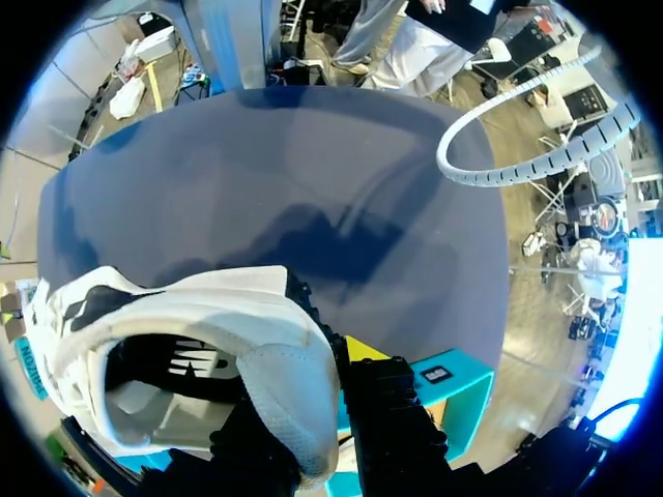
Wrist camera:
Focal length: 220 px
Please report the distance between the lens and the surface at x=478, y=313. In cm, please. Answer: ~45.5 cm
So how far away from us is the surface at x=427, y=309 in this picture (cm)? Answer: ~42.6 cm
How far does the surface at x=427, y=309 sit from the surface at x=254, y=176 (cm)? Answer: ~43.8 cm
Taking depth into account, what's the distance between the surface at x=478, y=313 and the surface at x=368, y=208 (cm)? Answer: ~39.3 cm
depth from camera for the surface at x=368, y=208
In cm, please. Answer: ~40.5 cm
